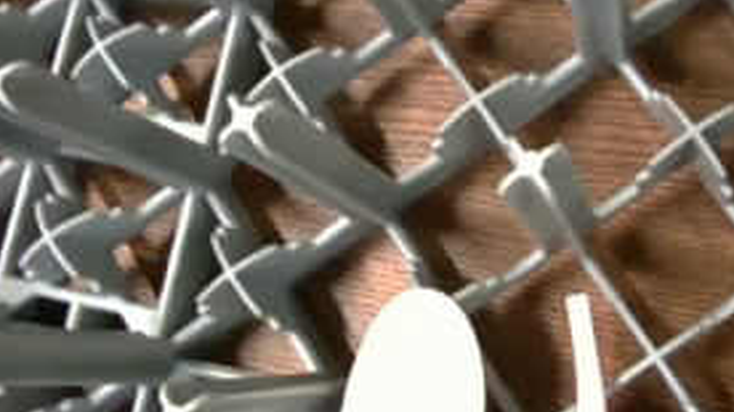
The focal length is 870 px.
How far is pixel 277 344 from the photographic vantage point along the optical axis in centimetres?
24.5

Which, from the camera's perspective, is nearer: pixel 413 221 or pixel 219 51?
pixel 413 221

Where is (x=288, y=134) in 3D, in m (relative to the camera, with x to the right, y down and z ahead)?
(-0.014, -0.013, 0.167)

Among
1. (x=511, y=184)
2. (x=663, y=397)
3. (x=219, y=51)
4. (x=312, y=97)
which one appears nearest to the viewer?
(x=511, y=184)

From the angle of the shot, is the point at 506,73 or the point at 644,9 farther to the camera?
the point at 506,73

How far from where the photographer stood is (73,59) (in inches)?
10.63

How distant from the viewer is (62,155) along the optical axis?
26.4cm

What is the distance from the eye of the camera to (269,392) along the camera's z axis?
0.581ft

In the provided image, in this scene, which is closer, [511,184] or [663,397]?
[511,184]

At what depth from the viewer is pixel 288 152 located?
0.553ft

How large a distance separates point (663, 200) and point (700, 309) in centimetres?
3.1

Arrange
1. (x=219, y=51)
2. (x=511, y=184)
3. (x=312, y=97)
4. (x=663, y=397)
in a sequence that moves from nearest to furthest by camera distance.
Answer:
(x=511, y=184) → (x=663, y=397) → (x=312, y=97) → (x=219, y=51)

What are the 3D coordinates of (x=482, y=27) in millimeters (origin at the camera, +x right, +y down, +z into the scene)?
(34, -51, 248)

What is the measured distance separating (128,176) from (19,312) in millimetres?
48

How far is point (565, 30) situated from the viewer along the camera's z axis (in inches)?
9.42

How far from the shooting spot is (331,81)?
0.795 feet

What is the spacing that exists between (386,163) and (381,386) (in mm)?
75

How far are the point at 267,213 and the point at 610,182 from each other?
99mm

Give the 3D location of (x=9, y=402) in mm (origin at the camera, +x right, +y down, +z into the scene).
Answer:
(-91, 51, 241)

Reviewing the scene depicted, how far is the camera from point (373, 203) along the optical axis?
223 mm

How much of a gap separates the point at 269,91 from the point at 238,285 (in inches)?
1.94

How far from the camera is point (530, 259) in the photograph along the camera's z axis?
218 millimetres
